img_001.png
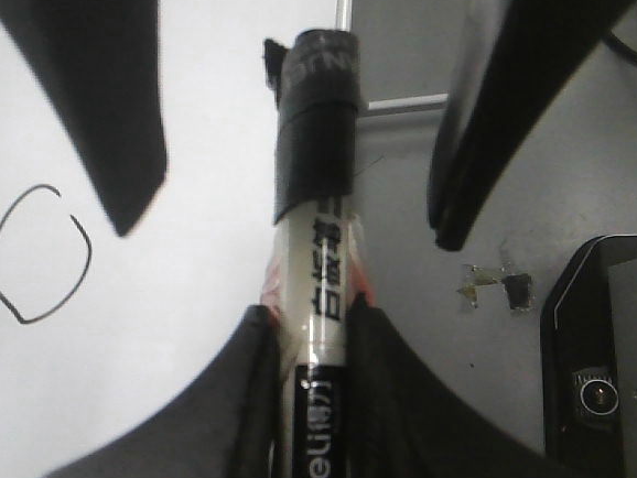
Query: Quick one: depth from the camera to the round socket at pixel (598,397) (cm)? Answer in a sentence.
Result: The distance between the camera and the round socket at pixel (598,397) comes out to 79.6 cm.
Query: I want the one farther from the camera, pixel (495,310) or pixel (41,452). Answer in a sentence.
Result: Of pixel (495,310) and pixel (41,452), the more remote from the camera is pixel (495,310).
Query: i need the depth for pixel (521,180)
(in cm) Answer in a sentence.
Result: From the lens, pixel (521,180) is about 114.3 cm away.
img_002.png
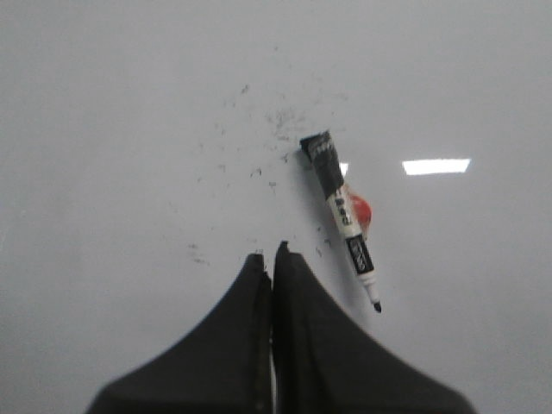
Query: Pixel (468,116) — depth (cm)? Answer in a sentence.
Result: The distance between the lens and pixel (468,116) is 32.3 cm.
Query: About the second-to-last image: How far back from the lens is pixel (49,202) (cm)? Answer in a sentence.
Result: The image puts pixel (49,202) at a depth of 32.2 cm.
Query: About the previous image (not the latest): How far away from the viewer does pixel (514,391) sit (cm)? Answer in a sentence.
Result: The estimated depth of pixel (514,391) from the camera is 100.4 cm.
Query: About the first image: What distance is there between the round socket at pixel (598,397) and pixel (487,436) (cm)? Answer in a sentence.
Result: The straight-line distance between the round socket at pixel (598,397) and pixel (487,436) is 84.1 cm.
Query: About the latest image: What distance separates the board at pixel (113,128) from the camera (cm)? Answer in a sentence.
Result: The camera is separated from the board at pixel (113,128) by 33.7 cm.
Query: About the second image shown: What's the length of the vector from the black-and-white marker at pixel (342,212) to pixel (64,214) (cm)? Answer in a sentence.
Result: The distance of the black-and-white marker at pixel (342,212) from pixel (64,214) is about 21.6 cm.
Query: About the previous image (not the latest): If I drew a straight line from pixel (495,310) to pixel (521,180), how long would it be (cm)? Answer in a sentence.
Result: distance from pixel (495,310) to pixel (521,180) is roughly 28.6 cm
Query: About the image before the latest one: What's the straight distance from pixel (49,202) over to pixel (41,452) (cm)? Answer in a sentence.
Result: The real-world distance between pixel (49,202) and pixel (41,452) is approximately 14.0 cm.
